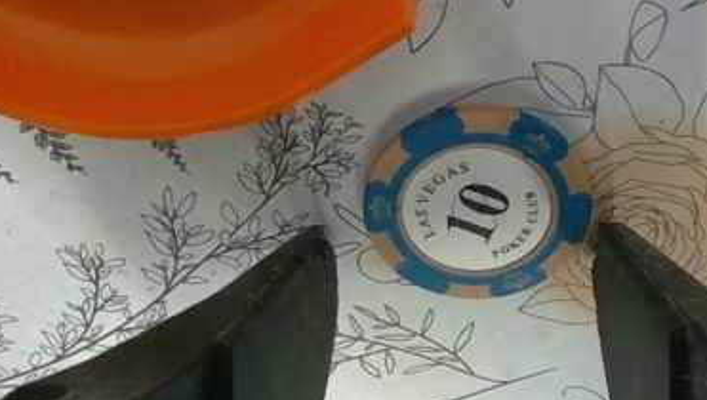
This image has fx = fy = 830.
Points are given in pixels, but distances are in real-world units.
the spot at pixel (279, 69) → the spot at pixel (587, 2) length: 48mm.
more distant: the spot at pixel (610, 40) or the spot at pixel (61, 185): The spot at pixel (61, 185).
depth at the spot at pixel (448, 372): 170mm.
lens-to-spot at pixel (587, 2) distance: 122mm.
the spot at pixel (342, 4) distance from viewpoint: 112mm.
